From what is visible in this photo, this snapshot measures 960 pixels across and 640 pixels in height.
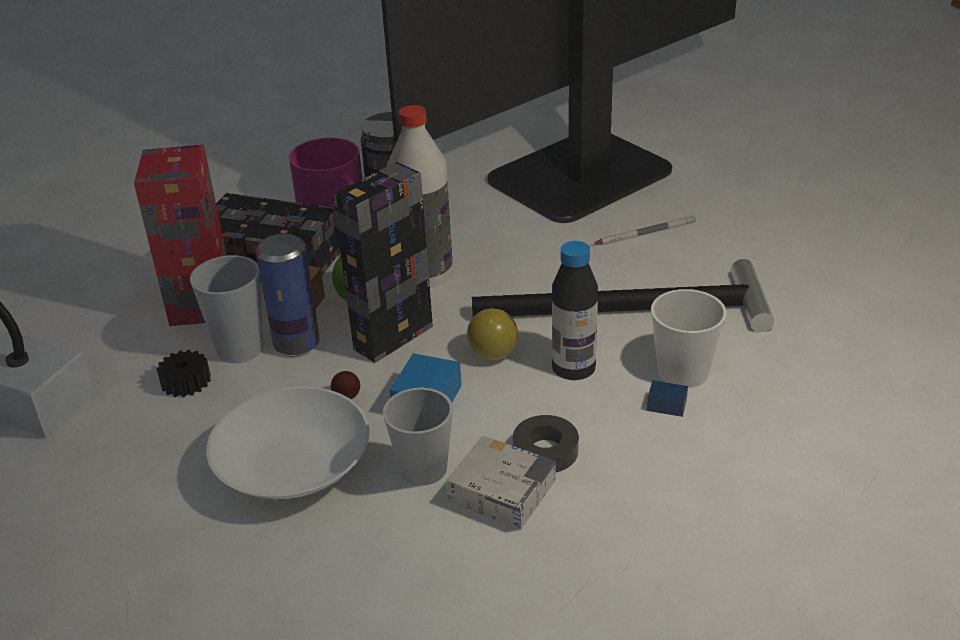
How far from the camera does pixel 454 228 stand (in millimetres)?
1485

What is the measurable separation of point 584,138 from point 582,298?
1.343ft

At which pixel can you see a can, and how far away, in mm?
(288,294), 1223 mm

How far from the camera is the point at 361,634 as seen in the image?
96.4 cm

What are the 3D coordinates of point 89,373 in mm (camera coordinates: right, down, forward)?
(-434, 60, 1267)

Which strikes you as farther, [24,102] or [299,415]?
[24,102]

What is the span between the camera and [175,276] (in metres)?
1.293

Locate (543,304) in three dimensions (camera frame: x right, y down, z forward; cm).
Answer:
(7.3, -1.8, 130.5)

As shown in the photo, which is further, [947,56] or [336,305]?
[947,56]

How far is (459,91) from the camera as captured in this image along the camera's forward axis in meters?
1.364

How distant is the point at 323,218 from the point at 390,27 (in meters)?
0.260

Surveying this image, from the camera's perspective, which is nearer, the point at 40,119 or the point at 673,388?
the point at 673,388

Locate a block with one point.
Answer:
(667, 398)

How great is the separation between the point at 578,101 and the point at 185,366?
1.990ft

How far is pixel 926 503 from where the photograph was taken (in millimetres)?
1060

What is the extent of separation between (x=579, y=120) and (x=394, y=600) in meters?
0.739

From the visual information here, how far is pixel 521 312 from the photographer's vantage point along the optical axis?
1309mm

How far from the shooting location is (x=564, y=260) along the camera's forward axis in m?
1.151

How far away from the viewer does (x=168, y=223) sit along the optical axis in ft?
4.109
